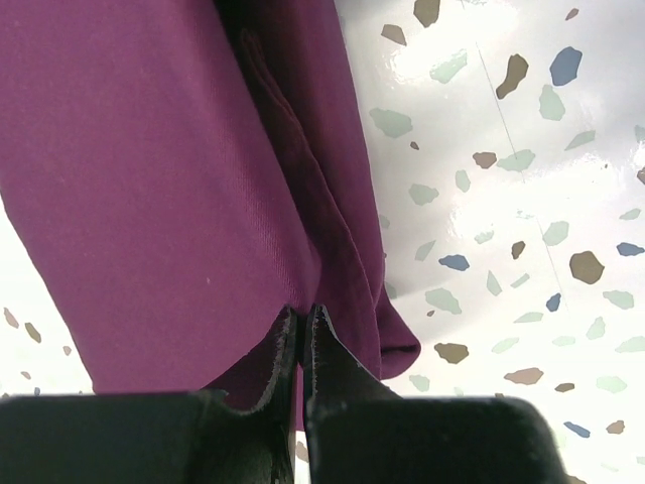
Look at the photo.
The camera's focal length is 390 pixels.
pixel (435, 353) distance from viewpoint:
239 millimeters.
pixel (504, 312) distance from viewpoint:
219 millimeters.
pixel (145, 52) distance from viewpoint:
172 millimeters.
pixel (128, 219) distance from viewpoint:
217 millimeters.
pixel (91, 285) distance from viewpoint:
250 millimeters.
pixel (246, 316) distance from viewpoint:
202 millimeters.
